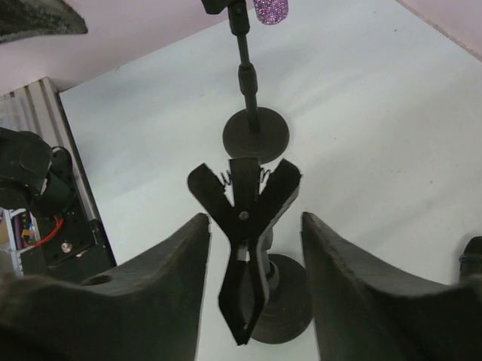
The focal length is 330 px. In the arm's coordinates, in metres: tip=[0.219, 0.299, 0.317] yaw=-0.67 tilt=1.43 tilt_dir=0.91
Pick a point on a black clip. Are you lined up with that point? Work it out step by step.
Black clip: at (245, 219)
Where the gripper would land if it went straight down: (255, 218)
Offset right in the picture ~ -0.003 m
Offset up in the picture ~ -0.004 m
Picture right, in the arm's axes = (cos(yaw), sin(yaw)) = (cos(-0.67), sin(-0.67)) = (0.784, -0.621)
Picture up, in the arm's axes = (-sin(yaw), cos(yaw)) = (0.621, 0.784)
Move = offset right * picture right + offset up * picture up = -0.003 * (0.784, -0.621) + (-0.004) * (0.621, 0.784) = (-0.005, -0.001) m
Goal = tip + move = (0.219, 0.299) + (-0.005, -0.001) = (0.214, 0.298) m
Distance to move = sqrt((-0.005)**2 + (-0.001)**2) = 0.005 m
Lined up (within 0.02 m)? 0.005 < 0.02, so yes
